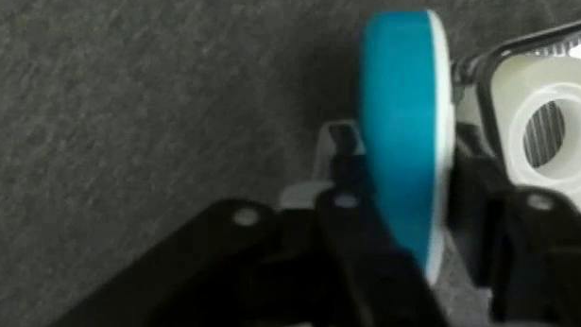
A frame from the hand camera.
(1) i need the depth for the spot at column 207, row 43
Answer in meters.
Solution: 0.222 meters
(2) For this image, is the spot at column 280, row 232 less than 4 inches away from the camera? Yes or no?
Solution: no
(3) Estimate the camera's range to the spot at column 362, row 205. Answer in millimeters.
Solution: 129 millimeters
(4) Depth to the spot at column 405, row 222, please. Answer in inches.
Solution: 6.4 inches
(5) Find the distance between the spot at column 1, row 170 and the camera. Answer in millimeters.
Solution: 217 millimeters
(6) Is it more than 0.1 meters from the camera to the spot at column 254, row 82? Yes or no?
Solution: yes
